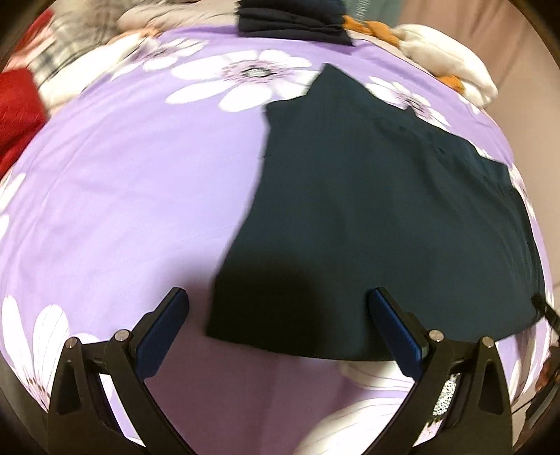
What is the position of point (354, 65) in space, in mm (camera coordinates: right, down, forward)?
(178, -394, 386)

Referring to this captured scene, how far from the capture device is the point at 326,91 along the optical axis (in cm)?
18.9

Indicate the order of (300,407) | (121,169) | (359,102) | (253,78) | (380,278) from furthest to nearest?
(253,78) → (359,102) → (121,169) → (380,278) → (300,407)

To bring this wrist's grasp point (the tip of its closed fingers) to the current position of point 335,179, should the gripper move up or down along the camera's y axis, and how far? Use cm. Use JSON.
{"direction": "up", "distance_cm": 6.9}

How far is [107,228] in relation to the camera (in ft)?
0.390

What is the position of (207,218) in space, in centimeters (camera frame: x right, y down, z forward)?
(-4.9, -0.7, 13.8)

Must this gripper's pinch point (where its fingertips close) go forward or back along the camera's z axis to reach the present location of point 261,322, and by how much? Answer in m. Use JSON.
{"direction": "back", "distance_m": 0.026}

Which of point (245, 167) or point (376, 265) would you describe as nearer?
point (376, 265)

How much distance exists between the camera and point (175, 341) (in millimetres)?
98

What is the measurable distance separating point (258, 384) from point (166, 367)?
5.2cm

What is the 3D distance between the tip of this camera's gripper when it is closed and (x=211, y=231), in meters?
0.055

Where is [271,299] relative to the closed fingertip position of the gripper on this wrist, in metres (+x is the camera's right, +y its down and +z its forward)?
(-0.004, 0.002, -0.022)

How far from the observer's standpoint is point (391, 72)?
437mm

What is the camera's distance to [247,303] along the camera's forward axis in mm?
107

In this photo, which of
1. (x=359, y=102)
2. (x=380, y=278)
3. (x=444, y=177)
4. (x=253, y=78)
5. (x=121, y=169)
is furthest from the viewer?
(x=253, y=78)

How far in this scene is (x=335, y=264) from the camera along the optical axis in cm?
12.1

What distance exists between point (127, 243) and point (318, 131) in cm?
16.5

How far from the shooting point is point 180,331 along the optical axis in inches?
3.98

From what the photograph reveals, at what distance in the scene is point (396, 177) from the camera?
6.46 inches

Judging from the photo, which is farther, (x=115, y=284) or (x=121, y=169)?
(x=121, y=169)

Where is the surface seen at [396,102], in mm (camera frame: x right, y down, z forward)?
(225, -246, 319)

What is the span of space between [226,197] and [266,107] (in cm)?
10.7

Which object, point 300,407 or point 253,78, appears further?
point 253,78

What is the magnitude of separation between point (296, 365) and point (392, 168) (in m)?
0.173

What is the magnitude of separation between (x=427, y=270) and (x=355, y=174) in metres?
0.089

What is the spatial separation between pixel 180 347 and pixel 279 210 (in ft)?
0.329

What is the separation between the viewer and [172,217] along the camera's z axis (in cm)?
13.3
